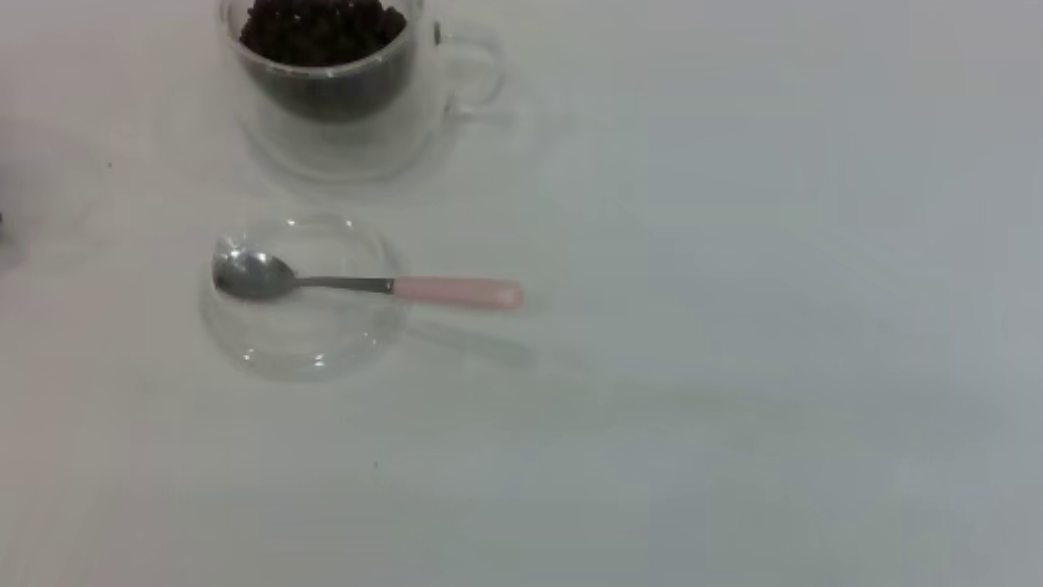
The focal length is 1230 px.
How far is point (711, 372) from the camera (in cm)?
54.2
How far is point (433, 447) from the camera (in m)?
0.517
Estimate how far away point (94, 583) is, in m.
0.480
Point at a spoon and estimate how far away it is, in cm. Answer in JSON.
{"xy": [250, 275], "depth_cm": 55.0}
